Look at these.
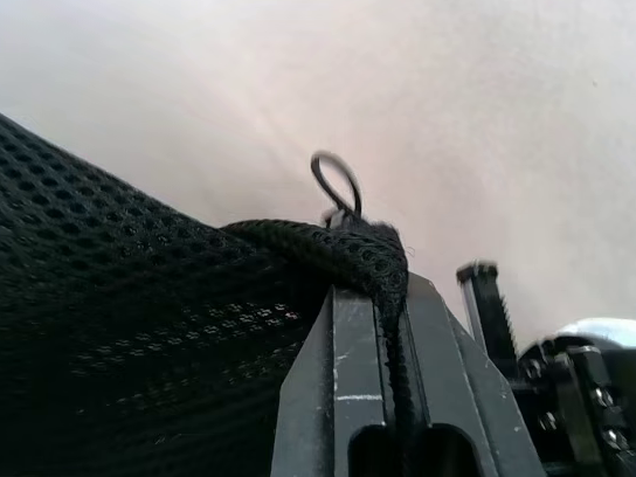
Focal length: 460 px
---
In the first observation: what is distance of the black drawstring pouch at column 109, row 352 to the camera 3.9 in
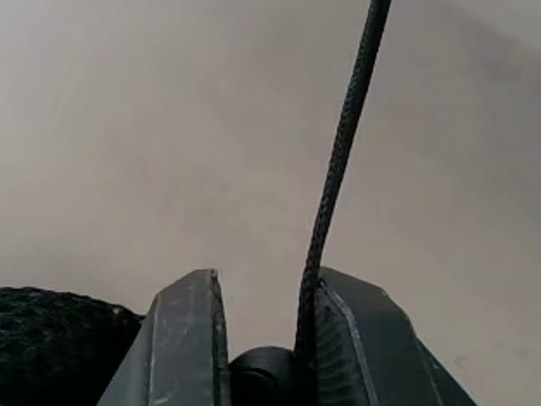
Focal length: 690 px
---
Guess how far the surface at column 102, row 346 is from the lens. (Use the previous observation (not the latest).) 3.9 in
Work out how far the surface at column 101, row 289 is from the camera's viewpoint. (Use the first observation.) 3.7 in
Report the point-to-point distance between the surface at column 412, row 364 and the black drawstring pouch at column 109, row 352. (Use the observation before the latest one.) 2.7 in
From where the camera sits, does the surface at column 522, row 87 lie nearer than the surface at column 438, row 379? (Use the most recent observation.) No
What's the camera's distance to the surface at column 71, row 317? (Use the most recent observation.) 3.7 in
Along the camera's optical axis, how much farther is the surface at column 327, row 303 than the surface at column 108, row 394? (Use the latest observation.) 0.8 in
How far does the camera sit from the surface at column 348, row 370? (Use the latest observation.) 2.9 in
